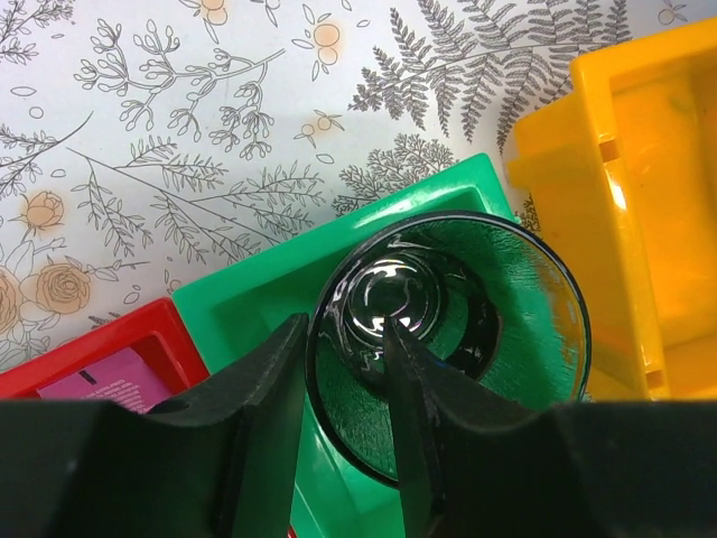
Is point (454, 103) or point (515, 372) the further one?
point (454, 103)

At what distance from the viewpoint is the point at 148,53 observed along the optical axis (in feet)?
0.70

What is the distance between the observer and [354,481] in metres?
0.24

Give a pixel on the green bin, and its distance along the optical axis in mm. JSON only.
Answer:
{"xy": [245, 304], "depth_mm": 157}

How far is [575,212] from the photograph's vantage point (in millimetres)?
184

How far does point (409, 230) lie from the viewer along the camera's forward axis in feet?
0.47

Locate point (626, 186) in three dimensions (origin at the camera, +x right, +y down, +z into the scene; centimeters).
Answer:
(10.0, -3.1, 15.6)

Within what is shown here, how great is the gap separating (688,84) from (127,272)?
30.9 centimetres

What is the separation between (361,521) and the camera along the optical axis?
0.767 feet

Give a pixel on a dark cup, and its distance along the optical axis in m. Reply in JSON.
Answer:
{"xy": [503, 304], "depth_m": 0.160}

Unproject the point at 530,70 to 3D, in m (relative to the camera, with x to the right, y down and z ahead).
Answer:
(0.094, -0.106, 0.227)

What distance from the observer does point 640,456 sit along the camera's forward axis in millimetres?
31

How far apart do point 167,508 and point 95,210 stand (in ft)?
0.73

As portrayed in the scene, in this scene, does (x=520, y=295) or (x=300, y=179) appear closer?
(x=520, y=295)

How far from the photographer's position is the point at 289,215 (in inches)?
8.91

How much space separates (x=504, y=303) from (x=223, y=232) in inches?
5.55

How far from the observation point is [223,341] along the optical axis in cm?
15.1

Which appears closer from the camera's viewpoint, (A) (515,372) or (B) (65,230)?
(A) (515,372)

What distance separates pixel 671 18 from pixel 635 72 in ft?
0.38
